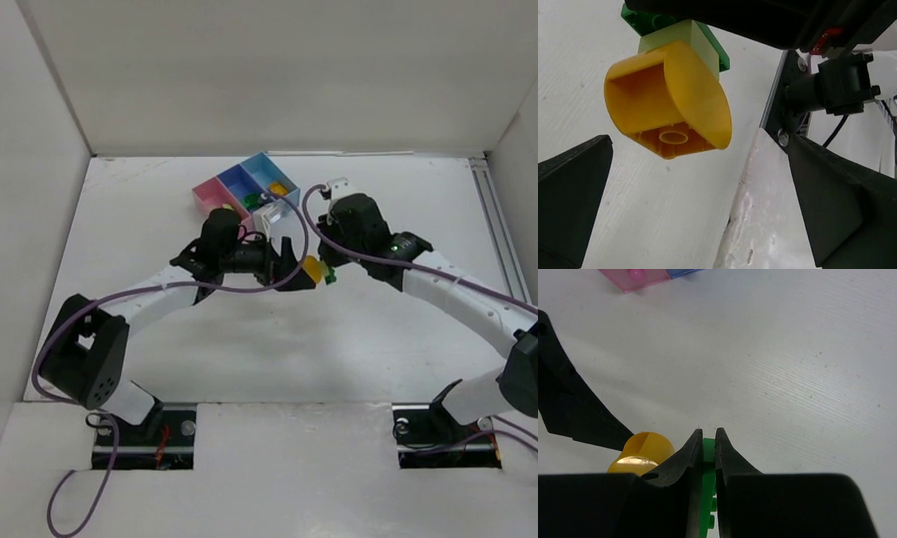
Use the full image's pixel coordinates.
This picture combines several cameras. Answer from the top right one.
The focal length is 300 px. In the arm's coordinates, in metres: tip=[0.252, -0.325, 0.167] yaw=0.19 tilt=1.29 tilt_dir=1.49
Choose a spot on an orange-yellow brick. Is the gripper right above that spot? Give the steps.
Orange-yellow brick: pixel (670, 105)
Going straight down, the gripper lands at: (697, 141)
Error right in the picture ≈ -0.032 m
Error up in the picture ≈ 0.006 m
Picture right, in the arm's axes = (cos(yaw), sin(yaw)) = (cos(0.19), sin(0.19)) = (0.982, 0.189)
Picture up, in the arm's axes = (-sin(yaw), cos(yaw)) = (-0.189, 0.982)
Move = error right * picture right + error up * picture up = -0.032 * (0.982, 0.189) + 0.006 * (-0.189, 0.982) = (-0.033, 0.000) m
Goal = tip + move = (0.252, -0.325) + (-0.033, 0.000) = (0.219, -0.325) m
Distance to move = sqrt((-0.033)^2 + 0.000^2) = 0.033 m
Lined up (within 0.02 m)? 0.033 >= 0.02, so no
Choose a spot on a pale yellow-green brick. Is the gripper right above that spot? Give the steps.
Pale yellow-green brick: pixel (705, 50)
Going straight down, the gripper lands at: (697, 141)
Error right in the picture ≈ -0.010 m, ignoring height (the point only appears right of the landing spot because of the viewpoint)
Error up in the picture ≈ 0.041 m
Picture right, in the arm's axes = (cos(yaw), sin(yaw)) = (cos(0.19), sin(0.19)) = (0.982, 0.189)
Picture up, in the arm's axes = (-sin(yaw), cos(yaw)) = (-0.189, 0.982)
Move = error right * picture right + error up * picture up = -0.010 * (0.982, 0.189) + 0.041 * (-0.189, 0.982) = (-0.018, 0.038) m
Goal = tip + move = (0.252, -0.325) + (-0.018, 0.038) = (0.234, -0.287) m
Distance to move = sqrt((-0.018)^2 + 0.038^2) = 0.042 m
Lined up (within 0.02 m)? 0.042 >= 0.02, so no
